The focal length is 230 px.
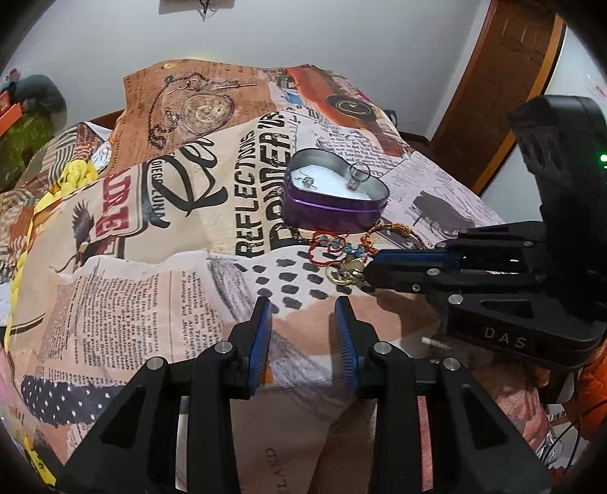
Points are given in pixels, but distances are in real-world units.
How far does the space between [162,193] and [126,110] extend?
0.46m

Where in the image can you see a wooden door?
(505,95)

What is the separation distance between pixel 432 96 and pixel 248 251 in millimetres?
2241

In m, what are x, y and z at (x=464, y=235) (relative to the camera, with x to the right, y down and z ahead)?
(0.112, -0.006, 0.134)

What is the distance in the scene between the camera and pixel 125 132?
0.39 metres

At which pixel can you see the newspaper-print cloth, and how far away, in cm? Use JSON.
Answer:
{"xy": [152, 304], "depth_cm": 12.1}

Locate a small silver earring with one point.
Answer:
(307,182)

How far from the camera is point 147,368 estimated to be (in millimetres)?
61

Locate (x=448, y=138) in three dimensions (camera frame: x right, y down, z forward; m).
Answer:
(1.313, -0.960, 1.653)

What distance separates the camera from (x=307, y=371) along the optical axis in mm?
104

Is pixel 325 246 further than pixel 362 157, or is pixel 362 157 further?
pixel 362 157

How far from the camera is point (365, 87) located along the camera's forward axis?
1.38m

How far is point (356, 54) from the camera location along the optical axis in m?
1.14

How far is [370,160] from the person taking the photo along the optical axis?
0.31m

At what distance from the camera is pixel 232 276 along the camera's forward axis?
0.488ft

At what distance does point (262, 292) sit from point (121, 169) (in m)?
0.47

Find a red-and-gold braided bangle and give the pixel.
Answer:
(396, 228)

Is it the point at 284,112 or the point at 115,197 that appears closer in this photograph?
the point at 115,197

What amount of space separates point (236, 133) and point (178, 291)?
0.27 m

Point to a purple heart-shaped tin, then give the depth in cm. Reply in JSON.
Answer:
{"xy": [334, 213], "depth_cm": 17.9}

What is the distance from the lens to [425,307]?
140 mm

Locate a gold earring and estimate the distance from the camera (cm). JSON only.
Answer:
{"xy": [343, 272], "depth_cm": 16.5}

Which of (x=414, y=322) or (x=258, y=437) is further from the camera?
(x=414, y=322)
